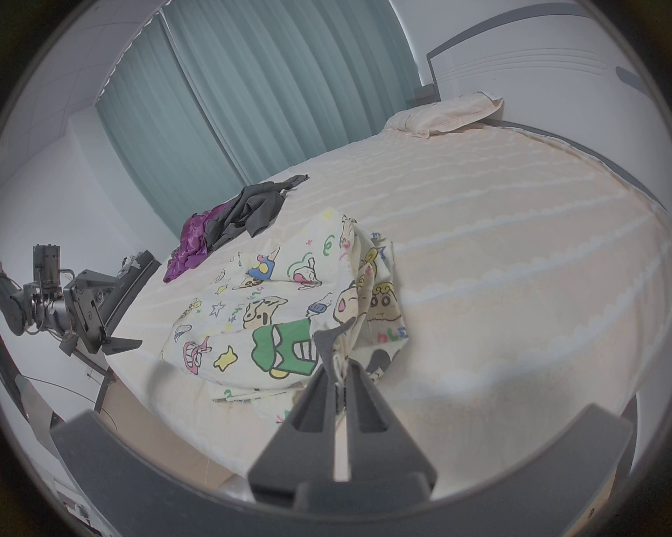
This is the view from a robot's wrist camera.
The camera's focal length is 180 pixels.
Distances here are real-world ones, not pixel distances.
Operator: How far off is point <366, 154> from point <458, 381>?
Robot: About 73 cm apart.
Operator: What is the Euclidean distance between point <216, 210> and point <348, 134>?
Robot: It comes to 129 cm.
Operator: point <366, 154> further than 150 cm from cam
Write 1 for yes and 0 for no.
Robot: 0
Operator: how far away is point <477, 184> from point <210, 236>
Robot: 64 cm or so.
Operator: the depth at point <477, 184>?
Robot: Looks like 24 cm.
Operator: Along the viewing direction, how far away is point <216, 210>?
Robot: I'd estimate 52 cm.
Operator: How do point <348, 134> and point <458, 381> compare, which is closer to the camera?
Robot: That's point <458, 381>.
